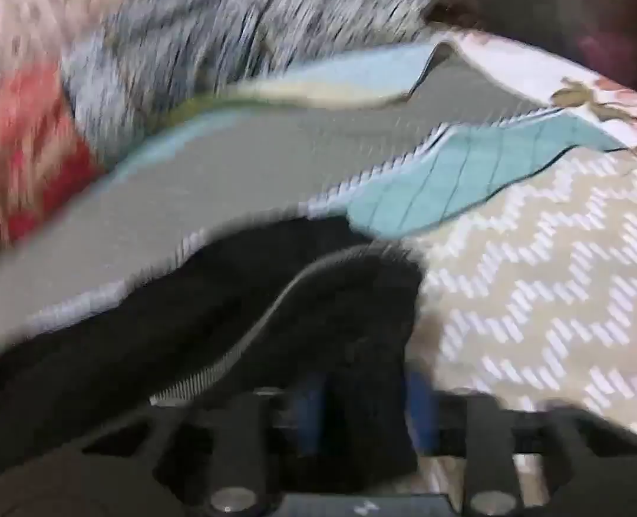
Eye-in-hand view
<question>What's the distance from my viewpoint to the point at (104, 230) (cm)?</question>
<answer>44.0 cm from the camera.</answer>
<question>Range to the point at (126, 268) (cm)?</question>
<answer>The depth is 37.1 cm.</answer>
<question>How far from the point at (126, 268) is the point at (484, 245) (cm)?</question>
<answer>~29.8 cm</answer>
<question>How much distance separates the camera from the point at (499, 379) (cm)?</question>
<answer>Looks like 18.8 cm.</answer>
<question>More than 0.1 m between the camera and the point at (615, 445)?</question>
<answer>no</answer>
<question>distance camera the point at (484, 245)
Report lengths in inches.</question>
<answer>Around 9.7 in.</answer>
